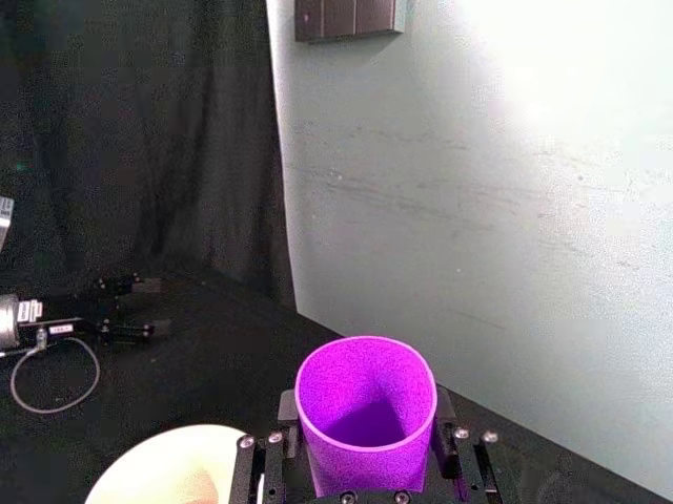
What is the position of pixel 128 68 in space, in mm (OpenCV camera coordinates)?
(-414, -369, 822)

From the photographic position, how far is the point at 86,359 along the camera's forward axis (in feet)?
1.887

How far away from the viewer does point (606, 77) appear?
573 millimetres

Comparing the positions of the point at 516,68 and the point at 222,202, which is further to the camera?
the point at 222,202

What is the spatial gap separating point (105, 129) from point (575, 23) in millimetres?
846

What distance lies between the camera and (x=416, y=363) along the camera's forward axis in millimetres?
154

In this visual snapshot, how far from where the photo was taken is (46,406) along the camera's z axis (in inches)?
19.29

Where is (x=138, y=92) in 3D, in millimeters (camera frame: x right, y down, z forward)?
(-406, -330, 846)

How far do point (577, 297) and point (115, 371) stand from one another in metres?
0.706

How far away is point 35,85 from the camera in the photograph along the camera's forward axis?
2.431ft

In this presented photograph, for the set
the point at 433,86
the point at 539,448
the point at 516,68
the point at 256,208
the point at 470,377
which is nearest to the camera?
the point at 539,448

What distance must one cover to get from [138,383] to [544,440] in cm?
49.5

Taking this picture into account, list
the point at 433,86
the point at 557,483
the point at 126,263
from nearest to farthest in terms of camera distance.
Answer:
the point at 557,483
the point at 433,86
the point at 126,263

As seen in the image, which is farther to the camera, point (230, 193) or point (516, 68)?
point (230, 193)

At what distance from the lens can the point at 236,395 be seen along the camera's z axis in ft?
1.708

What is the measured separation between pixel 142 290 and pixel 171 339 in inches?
5.05

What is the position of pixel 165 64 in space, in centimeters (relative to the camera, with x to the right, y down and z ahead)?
(-35.7, -39.5, 86.2)

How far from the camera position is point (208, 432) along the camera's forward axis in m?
0.362

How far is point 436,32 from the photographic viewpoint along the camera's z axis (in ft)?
2.366

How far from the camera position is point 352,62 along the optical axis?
2.805 ft

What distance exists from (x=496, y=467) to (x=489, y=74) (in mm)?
692

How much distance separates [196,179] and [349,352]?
917 mm
